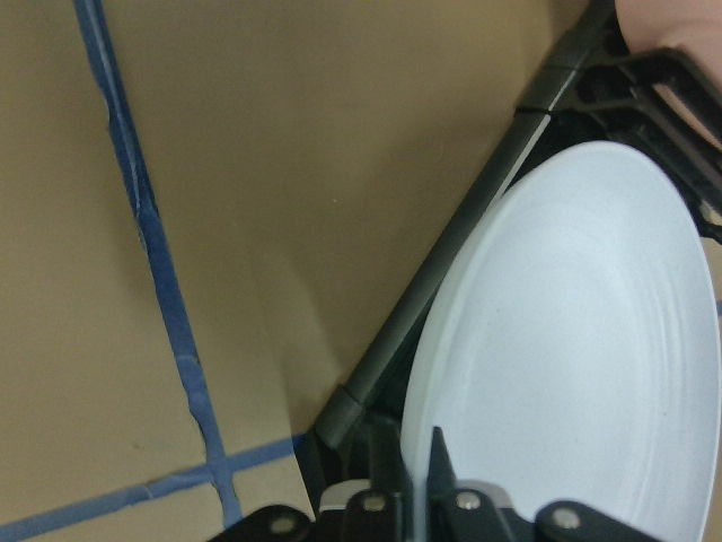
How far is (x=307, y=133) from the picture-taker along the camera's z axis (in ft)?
0.757

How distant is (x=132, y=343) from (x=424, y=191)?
148mm

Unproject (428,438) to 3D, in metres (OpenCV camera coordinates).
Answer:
(0.018, 0.046, 0.145)

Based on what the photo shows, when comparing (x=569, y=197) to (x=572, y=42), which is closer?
(x=569, y=197)

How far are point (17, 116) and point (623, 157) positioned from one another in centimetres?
21.9

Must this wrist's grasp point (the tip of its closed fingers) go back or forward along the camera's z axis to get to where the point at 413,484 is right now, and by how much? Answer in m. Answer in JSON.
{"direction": "back", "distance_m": 0.028}

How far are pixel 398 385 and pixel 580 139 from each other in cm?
13.8

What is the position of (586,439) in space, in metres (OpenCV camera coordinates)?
(0.088, 0.066, 0.207)

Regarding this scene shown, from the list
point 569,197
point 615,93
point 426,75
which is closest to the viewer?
point 569,197

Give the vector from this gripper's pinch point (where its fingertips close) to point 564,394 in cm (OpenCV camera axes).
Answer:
(6.3, -1.2, 3.6)

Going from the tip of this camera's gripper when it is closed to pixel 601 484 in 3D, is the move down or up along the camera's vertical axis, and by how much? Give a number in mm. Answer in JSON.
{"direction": "down", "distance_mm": 28}

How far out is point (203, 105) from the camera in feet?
0.711

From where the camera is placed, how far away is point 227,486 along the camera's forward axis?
0.246 m

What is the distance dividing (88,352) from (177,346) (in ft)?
0.116

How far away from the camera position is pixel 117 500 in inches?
9.13

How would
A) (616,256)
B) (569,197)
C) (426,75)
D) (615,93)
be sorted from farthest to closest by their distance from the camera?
1. (426,75)
2. (615,93)
3. (616,256)
4. (569,197)

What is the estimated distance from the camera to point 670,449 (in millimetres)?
222

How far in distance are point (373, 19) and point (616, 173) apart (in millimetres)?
125

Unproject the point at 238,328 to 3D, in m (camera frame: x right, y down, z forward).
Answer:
(-0.056, 0.025, 0.236)

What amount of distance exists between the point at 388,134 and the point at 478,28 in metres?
0.066

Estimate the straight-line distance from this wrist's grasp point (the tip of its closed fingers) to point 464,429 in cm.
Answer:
2.2

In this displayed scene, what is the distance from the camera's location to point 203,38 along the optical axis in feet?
0.696

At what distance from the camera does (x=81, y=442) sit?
0.224 metres

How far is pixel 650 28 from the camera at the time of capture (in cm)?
20.5

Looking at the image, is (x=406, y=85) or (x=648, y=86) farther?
(x=406, y=85)

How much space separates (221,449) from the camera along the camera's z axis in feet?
0.795

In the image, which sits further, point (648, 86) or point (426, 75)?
point (426, 75)
